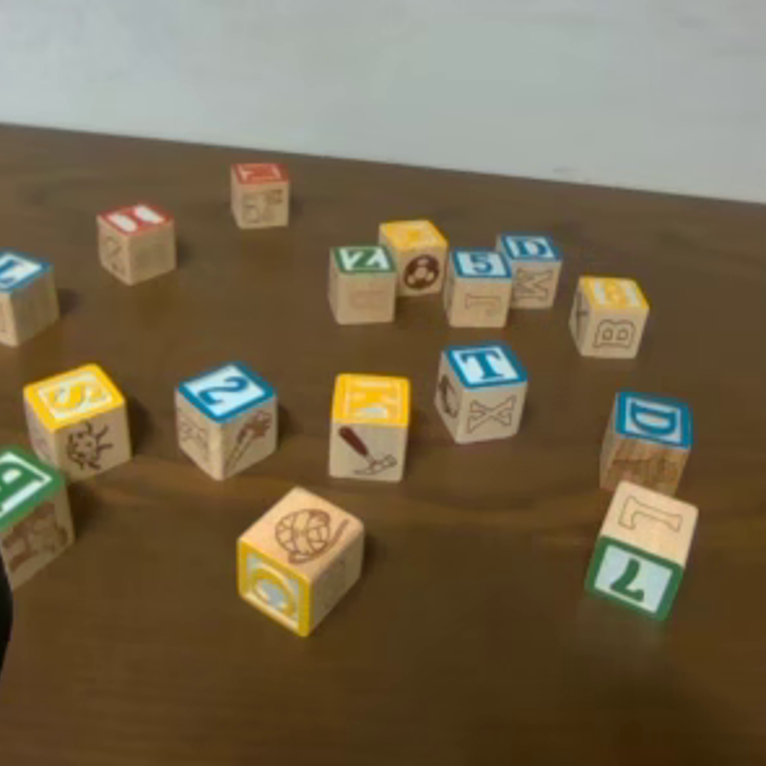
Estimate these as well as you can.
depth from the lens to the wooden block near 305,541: 0.27 m
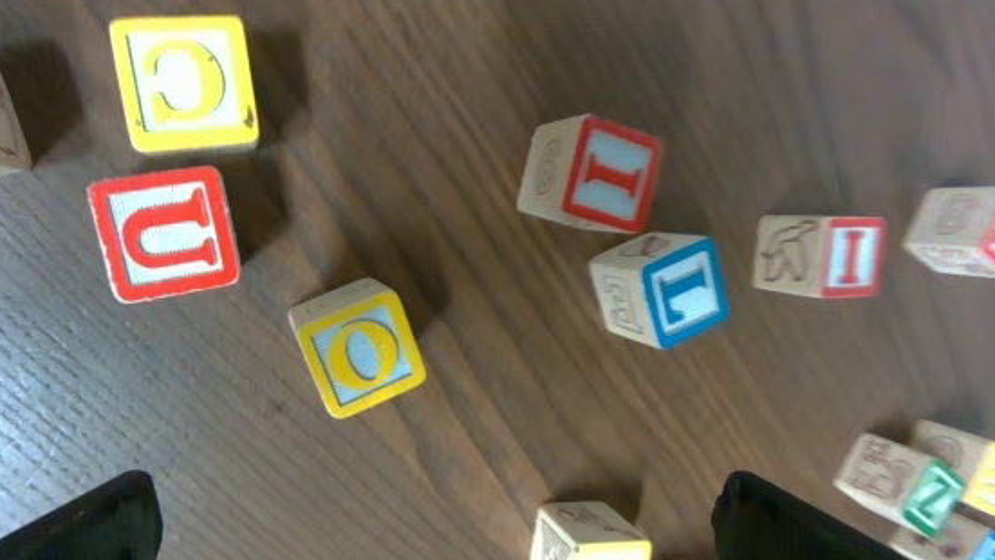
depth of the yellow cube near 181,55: 0.14 m
